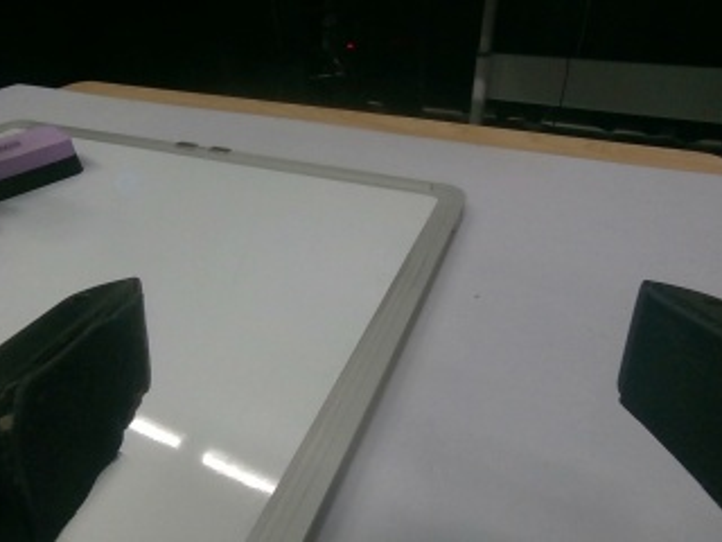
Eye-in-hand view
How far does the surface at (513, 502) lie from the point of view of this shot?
around 6.7 inches

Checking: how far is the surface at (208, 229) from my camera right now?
around 11.8 inches

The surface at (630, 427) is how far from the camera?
around 7.6 inches

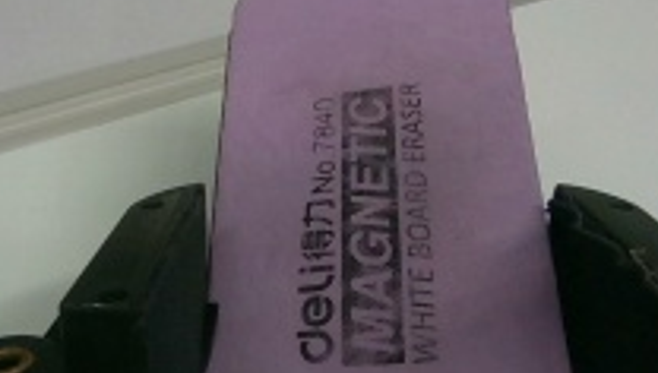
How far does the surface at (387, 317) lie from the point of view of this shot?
around 3.4 inches

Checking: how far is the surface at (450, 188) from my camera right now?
around 3.7 inches

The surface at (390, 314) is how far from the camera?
around 3.4 inches

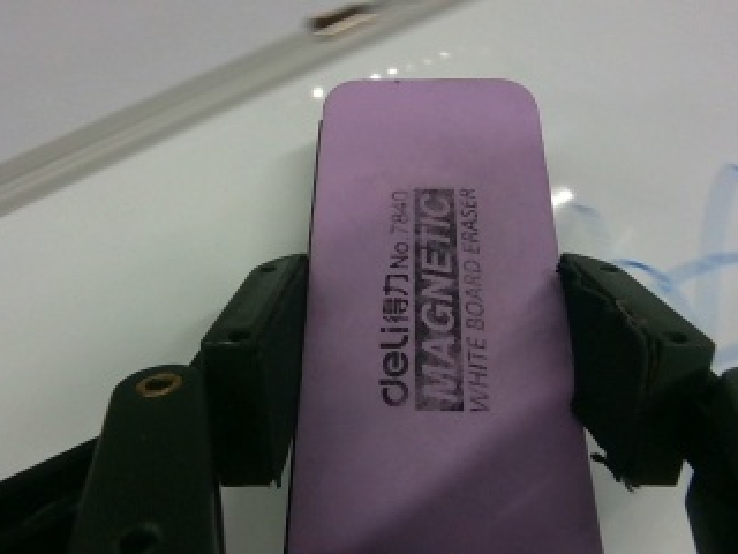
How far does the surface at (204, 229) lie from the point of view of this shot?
around 5.5 inches

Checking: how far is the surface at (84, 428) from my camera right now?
around 4.7 inches

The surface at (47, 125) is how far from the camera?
around 6.7 inches

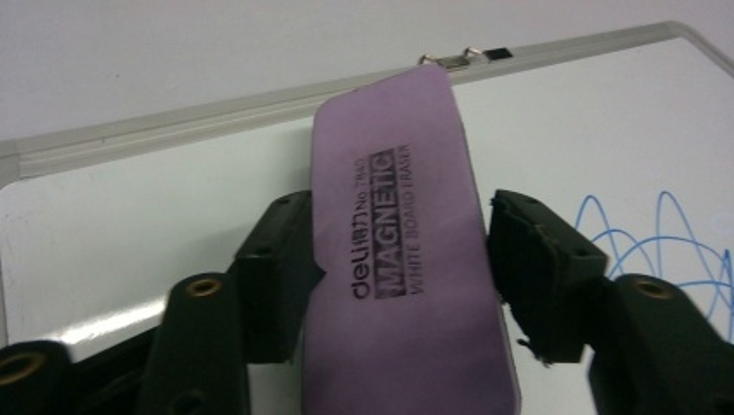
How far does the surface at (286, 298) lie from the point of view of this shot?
around 3.0 inches

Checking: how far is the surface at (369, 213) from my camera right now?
around 3.9 inches

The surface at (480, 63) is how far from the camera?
around 8.3 inches

